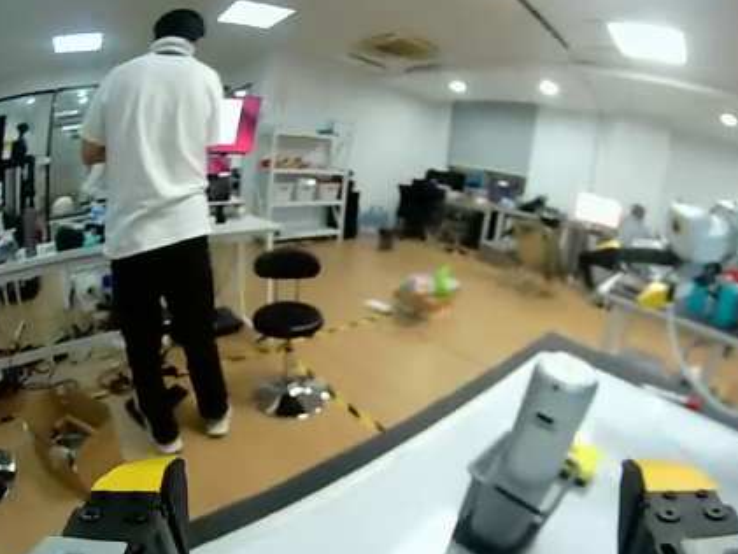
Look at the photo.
Straight-line distance, the probe at column 540, row 423 to the surface at column 523, row 148: 5.58 metres.
The estimated depth of the probe at column 540, row 423 from the camera is 0.22 metres.
The z-distance from the camera to the surface at column 339, row 432 is 1.52 metres.
The estimated depth of the surface at column 314, row 27 from the camera is 3.28 metres.
A straight line from the surface at column 423, row 79 to the surface at column 339, row 432 would be 4.89 metres long.
From where the picture was taken, the surface at column 577, row 92 is about 3.70 metres away.
The surface at column 423, row 79 appears at a camera distance of 4.79 metres.
In this image, the depth of the surface at column 246, row 65 is roughly 4.54 metres.
